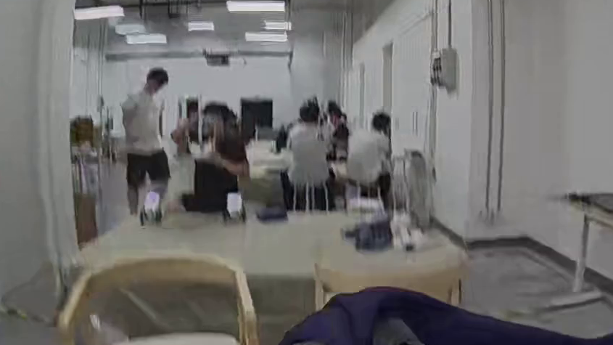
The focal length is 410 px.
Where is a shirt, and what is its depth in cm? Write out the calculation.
Pixel: (370, 150)
Opposite edges: (368, 130), (368, 183)
Apparent size = 183 − 130 = 53 px
Physical size ≈ 59.0 cm
Distance from the camera = focal length × physical size ÷ apparent size = 410 × 59.0 ÷ 53 = 456.4 cm
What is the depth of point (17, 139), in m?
2.360
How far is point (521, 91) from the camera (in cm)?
355.1
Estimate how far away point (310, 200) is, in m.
4.728
